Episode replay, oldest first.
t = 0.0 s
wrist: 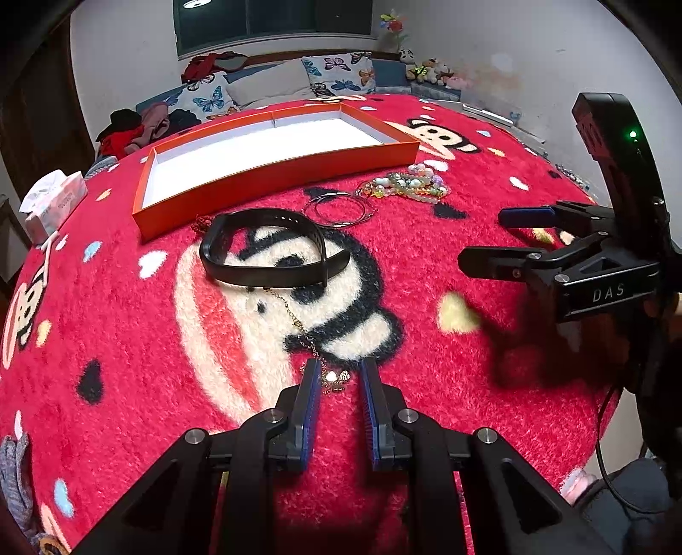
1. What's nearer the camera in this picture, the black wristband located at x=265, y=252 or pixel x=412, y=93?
the black wristband located at x=265, y=252
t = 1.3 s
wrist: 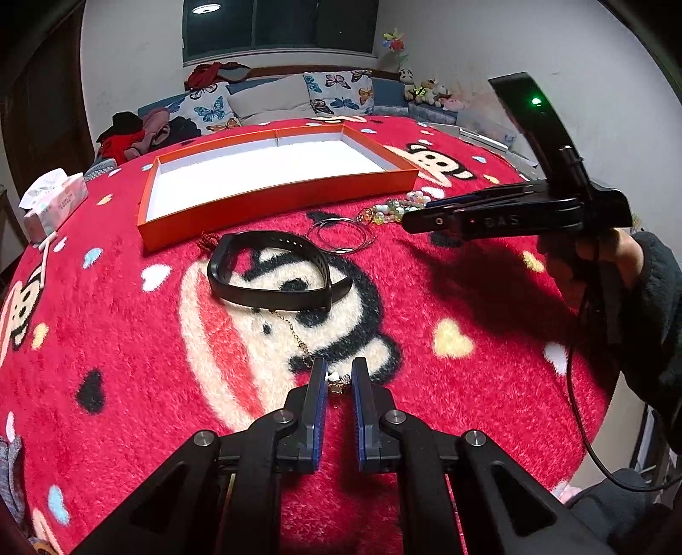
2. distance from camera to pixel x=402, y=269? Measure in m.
0.196 m
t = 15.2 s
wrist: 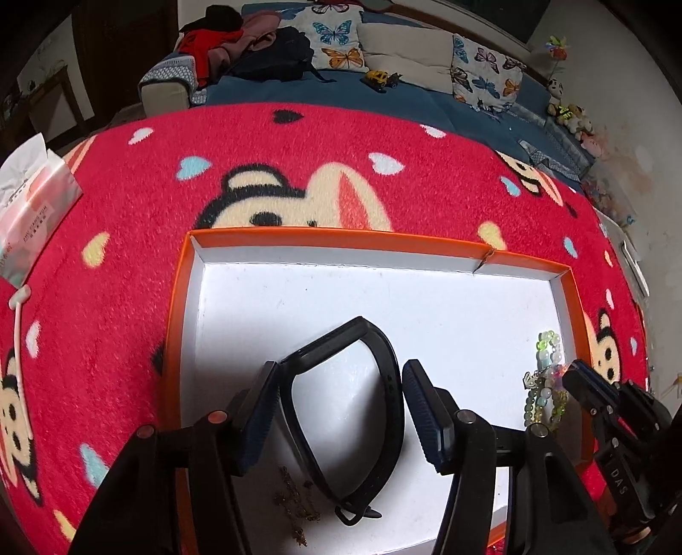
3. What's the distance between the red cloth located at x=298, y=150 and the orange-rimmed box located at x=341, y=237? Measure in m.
0.115 m
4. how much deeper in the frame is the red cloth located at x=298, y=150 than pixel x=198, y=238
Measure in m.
0.075 m
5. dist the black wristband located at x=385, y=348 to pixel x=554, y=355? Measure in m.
0.167 m
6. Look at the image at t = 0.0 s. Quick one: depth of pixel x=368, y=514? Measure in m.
0.087 m
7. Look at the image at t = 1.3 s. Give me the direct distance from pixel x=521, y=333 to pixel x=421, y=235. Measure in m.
0.126 m
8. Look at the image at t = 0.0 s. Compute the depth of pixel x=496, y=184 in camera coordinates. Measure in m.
0.259 m
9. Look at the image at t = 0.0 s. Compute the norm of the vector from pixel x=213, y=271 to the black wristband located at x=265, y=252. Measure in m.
0.040 m
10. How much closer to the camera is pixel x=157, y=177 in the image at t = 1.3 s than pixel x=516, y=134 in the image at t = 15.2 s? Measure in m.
0.811 m
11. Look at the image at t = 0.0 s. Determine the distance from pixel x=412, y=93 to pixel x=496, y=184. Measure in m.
2.325 m
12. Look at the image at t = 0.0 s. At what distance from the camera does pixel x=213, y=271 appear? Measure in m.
0.147 m
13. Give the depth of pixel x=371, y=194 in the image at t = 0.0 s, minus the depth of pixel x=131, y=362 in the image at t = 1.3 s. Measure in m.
0.099 m
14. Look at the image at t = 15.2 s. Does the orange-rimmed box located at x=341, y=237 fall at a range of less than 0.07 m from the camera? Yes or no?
no
